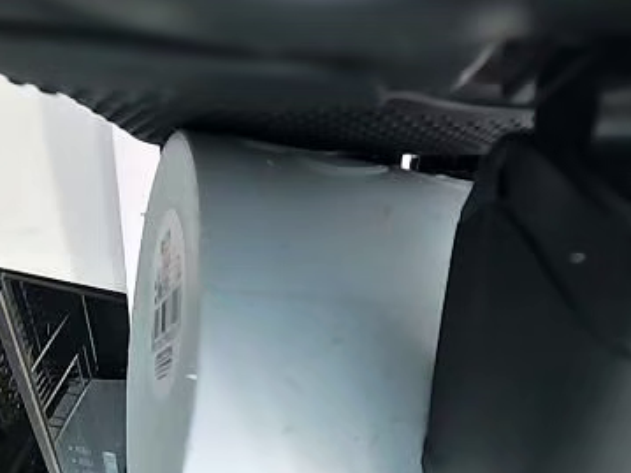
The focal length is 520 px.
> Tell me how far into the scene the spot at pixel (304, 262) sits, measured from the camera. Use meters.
Depth: 0.070 m.
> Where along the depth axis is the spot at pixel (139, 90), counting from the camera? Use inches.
Roughly 2.5 in.
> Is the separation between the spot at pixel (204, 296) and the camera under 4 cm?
No.
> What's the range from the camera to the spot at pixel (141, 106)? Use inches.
About 2.9 in.
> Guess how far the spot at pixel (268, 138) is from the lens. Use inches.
The camera is 3.2 in from the spot at pixel (268, 138).
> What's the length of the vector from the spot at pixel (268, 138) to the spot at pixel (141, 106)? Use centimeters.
Best guess: 1.8 cm.
